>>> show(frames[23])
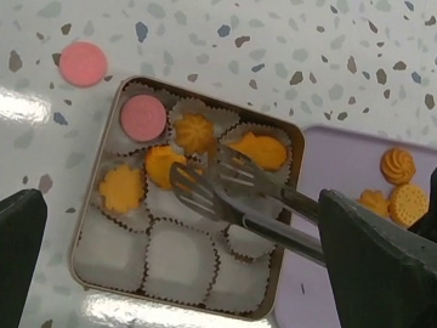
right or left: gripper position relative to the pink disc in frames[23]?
Right.
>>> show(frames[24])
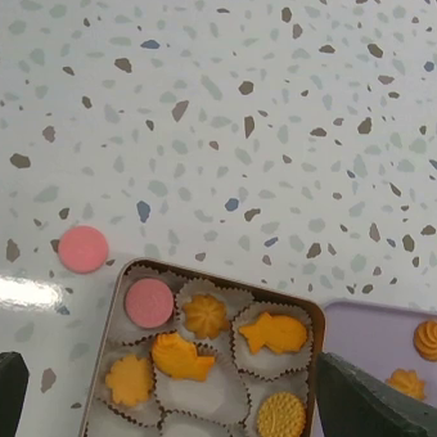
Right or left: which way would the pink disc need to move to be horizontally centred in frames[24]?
Right.
